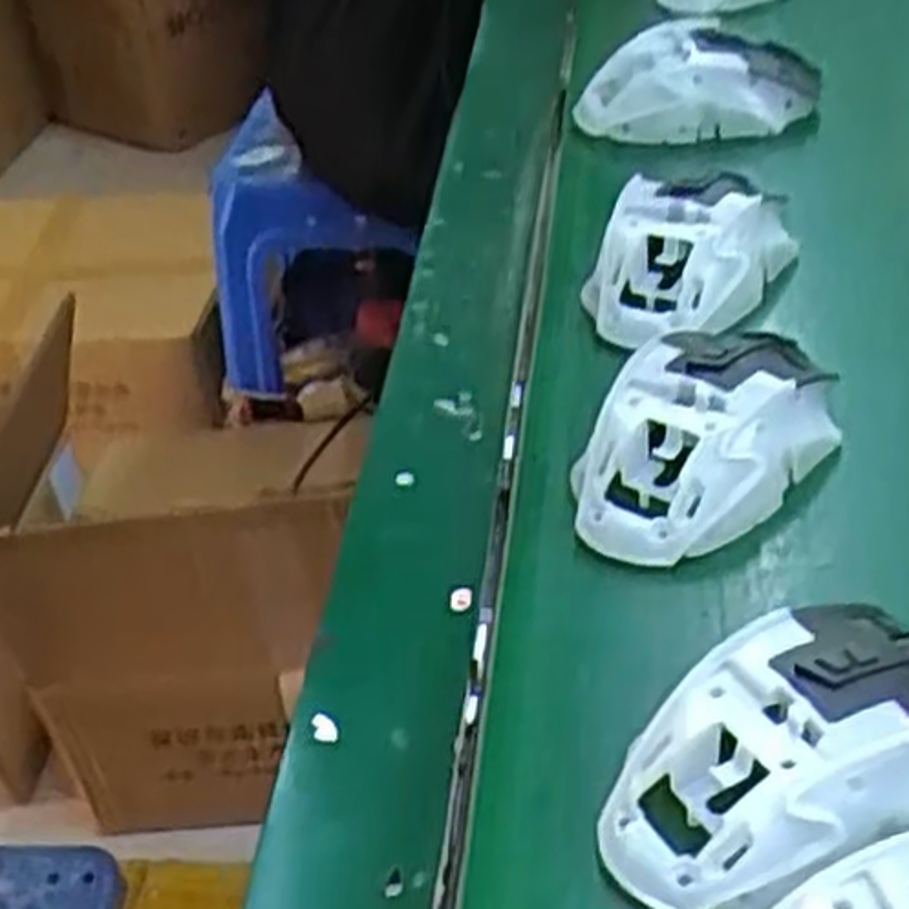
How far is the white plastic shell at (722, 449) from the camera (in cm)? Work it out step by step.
Opposite edges: (584, 449), (838, 449)
Real size ≈ 8.5 cm
Size in pixels = 838 - 584 = 254 px
Focal length ≈ 1360 px
Distance = focal length · real size / size in pixels = 1360 · 8.5 / 254 = 45.5 cm
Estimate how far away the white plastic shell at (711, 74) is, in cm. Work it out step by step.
Opposite edges: (574, 104), (818, 103)
Real size ≈ 11.7 cm
Size in pixels = √((818 - 574)² + (104 - 103)²) = 244 px
Distance = focal length · real size / size in pixels = 1360 · 11.7 / 244 = 65.2 cm
